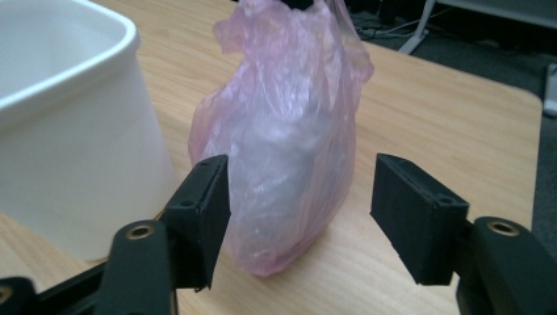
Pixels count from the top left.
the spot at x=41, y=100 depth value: 13.3 centimetres
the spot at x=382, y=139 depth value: 33.5 centimetres
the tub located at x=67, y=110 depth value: 14.7 centimetres
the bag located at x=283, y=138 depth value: 16.6 centimetres
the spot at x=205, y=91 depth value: 38.8 centimetres
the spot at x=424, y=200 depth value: 7.1 centimetres
